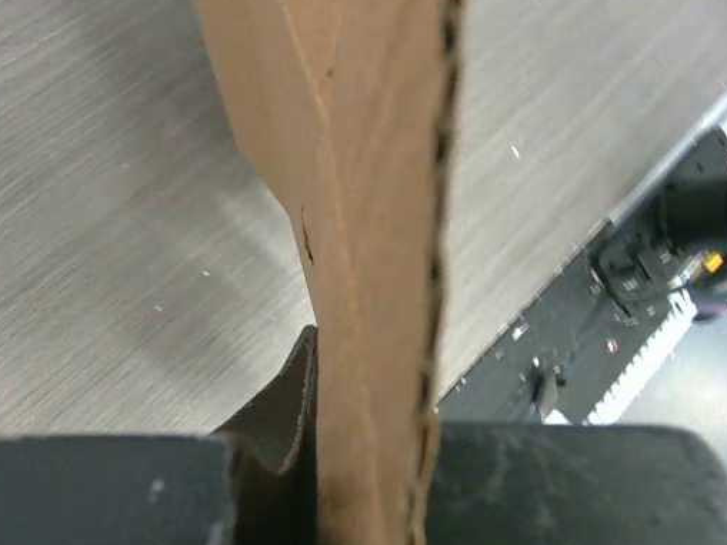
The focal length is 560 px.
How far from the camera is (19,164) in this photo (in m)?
0.299

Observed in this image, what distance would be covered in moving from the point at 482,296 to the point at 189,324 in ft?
0.693

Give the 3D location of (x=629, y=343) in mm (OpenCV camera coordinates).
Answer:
(224, 60, 476)

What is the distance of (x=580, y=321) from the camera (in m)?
0.457

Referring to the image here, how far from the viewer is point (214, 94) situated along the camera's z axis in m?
0.343

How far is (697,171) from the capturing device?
50.5cm

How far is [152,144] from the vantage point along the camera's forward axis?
327 millimetres

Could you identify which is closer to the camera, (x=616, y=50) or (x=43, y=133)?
(x=43, y=133)

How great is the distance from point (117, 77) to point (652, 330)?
455 mm

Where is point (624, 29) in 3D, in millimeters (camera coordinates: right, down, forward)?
(226, -211, 486)

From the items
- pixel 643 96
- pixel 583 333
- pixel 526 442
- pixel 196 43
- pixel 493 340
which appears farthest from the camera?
pixel 643 96

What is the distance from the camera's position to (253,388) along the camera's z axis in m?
0.349

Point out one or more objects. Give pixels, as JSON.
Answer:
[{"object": "cardboard", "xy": [362, 209]}]

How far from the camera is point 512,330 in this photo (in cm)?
43.0

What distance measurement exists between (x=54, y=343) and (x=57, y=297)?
2.5cm

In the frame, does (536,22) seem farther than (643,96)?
No

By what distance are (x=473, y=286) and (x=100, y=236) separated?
25.4cm

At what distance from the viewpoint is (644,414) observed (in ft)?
1.585
